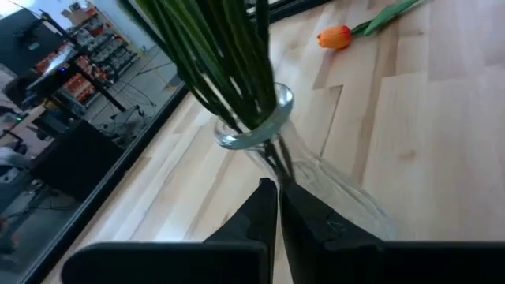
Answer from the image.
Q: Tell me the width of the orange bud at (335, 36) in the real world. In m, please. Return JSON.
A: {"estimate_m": 0.030}
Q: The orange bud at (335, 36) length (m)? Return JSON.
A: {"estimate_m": 0.046}
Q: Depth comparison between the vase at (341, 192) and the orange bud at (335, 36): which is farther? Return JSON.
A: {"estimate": "orange bud"}
